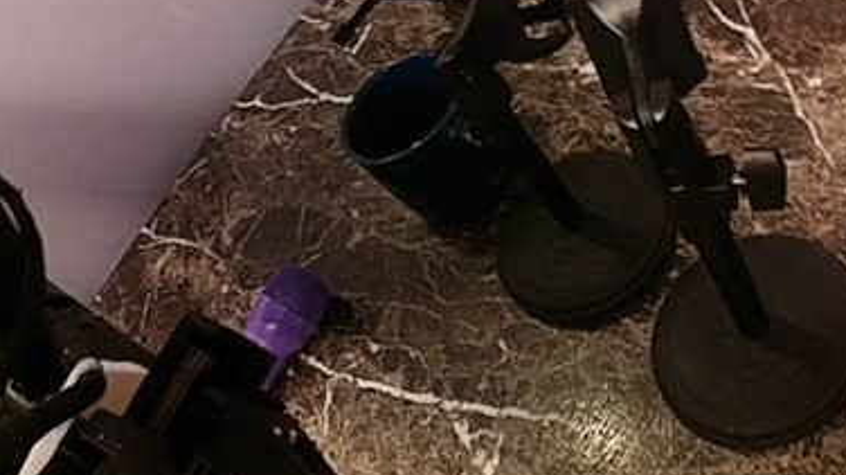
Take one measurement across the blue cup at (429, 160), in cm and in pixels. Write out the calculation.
Real size ≈ 11.6 cm
Edges: (371, 77), (472, 221)
Apparent size = √((472 - 371)² + (221 - 77)²) = 176 px
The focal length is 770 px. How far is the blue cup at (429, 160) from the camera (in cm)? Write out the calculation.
Depth = focal length · real size / apparent size = 770 · 11.6 / 176 = 50.8 cm
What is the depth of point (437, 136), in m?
0.445
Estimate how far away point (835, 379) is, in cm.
30.8
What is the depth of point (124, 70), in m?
0.739
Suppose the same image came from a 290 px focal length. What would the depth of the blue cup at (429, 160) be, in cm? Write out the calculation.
Depth = focal length · real size / apparent size = 290 · 11.6 / 176 = 19.1 cm
